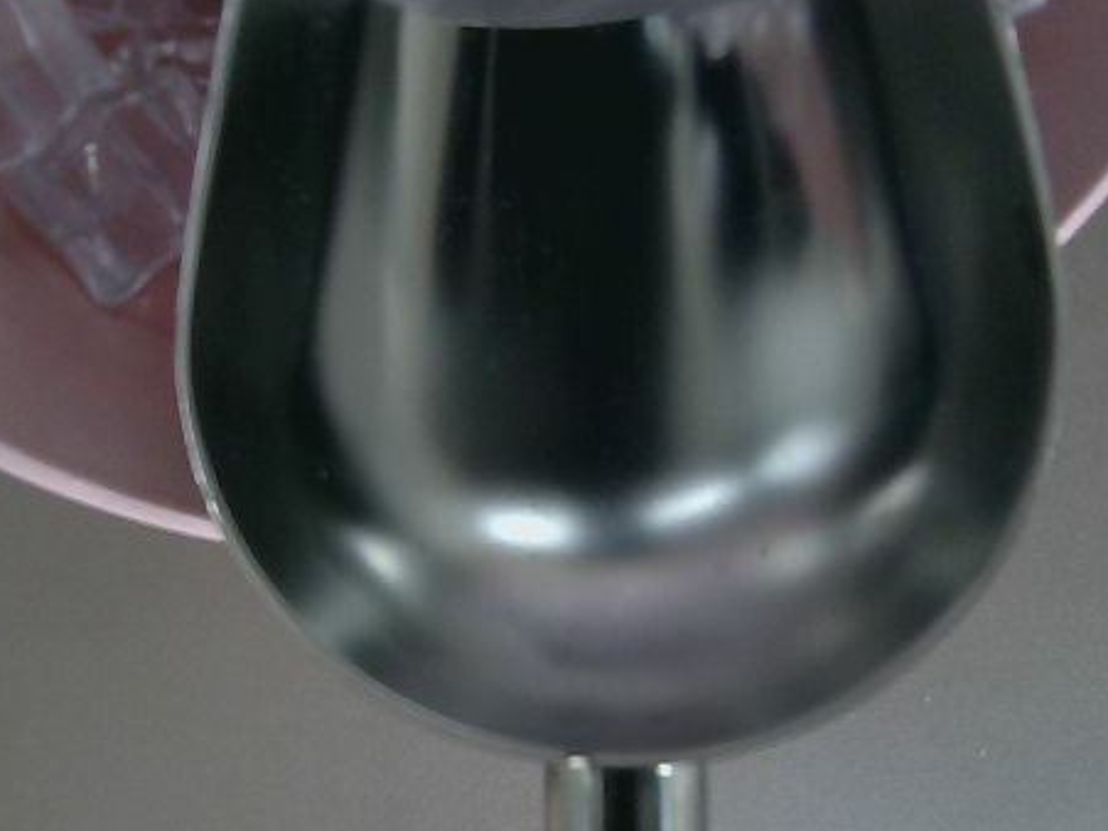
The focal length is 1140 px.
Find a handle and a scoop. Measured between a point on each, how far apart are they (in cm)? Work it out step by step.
Handle: pixel (627, 829), depth ≈ 10.7 cm
Scoop: pixel (615, 350), depth ≈ 13.0 cm
Offset across the image ≈ 4.8 cm
Depth offset = 13.0 − 10.7 = 2.3 cm
Total distance = √(offset across the image² + depth offset²) = √(4.8² + 2.3²) = 5.3 cm
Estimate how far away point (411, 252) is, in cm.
13.1
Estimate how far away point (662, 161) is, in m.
0.133
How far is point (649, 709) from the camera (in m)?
0.115
